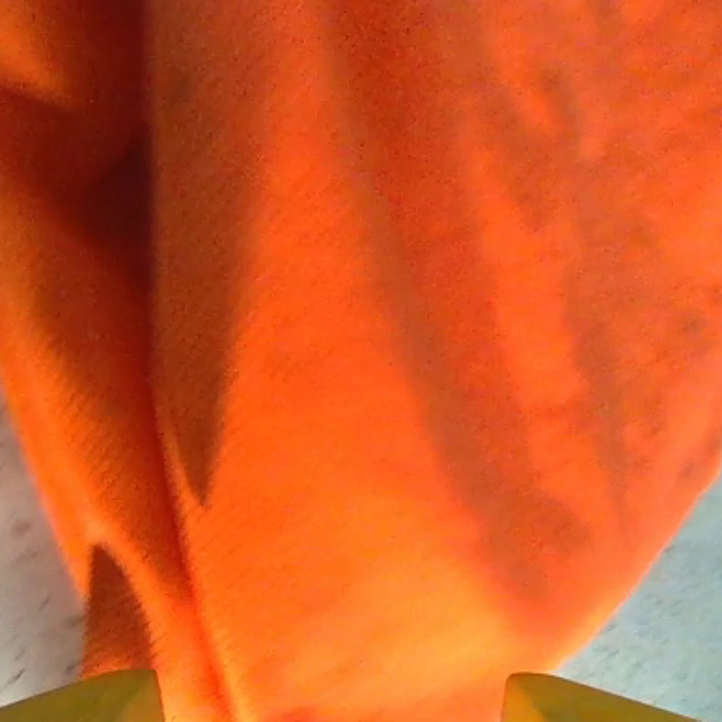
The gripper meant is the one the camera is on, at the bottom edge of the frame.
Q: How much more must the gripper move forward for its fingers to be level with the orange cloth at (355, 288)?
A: Roughly 4.5 cm ahead of the tips.
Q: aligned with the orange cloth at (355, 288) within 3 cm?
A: No
